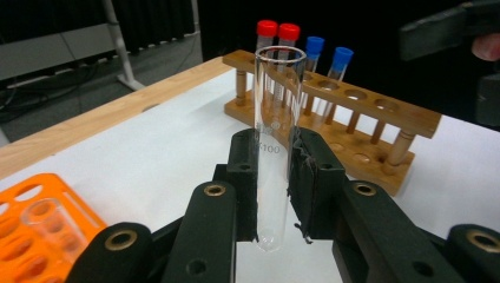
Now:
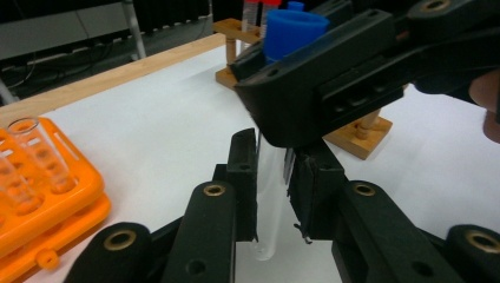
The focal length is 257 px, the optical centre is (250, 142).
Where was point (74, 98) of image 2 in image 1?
[73, 137]
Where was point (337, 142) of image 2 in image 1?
[363, 178]
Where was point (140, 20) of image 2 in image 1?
[127, 41]
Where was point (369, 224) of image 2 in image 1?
on the gripper
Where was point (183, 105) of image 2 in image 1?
[194, 142]
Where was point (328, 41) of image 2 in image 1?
moved
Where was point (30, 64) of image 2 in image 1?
[10, 87]
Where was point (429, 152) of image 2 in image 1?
[455, 183]
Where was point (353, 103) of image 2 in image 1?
moved
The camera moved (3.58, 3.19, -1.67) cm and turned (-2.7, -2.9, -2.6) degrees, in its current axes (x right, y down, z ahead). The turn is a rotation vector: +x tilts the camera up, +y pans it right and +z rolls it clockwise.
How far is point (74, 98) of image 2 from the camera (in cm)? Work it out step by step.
Match in image 1: (73, 137)
Lens distortion: small
Without the rotation = (73, 137) rotated by (2.7, 2.9, 2.6) degrees = (92, 118)
Shift in y = 118 - 98 = 20 px
Pixels from centre = 118 - 142 = -24 px
Depth = (focal length · move down - pixels from centre · move ahead) / shift = (257 · 3.19 - (-24) · (-1.67)) / 20 = (819.83 - 40.08) / 20 = 779.75 / 20 = 39.0 cm
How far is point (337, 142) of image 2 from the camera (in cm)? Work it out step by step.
Match in image 1: (363, 178)
Lens distortion: small
Without the rotation = (363, 178) rotated by (2.7, 2.9, 2.6) degrees = (377, 172)
Shift in x = 377 - 337 = 40 px
Pixels from centre = 377 - 250 = 127 px
Depth = (focal length · move right - pixels from centre · move ahead) / shift = (257 · 3.58 - 127 · (-1.67)) / 40 = (920.06 - (-212.09)) / 40 = 1132.15 / 40 = 28.3 cm
